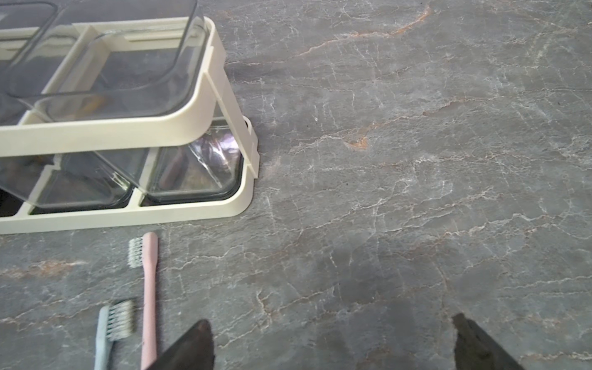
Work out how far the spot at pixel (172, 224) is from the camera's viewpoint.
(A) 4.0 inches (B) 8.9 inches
B
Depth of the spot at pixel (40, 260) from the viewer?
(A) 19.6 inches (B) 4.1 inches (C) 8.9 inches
C
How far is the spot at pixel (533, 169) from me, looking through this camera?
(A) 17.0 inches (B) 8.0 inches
B
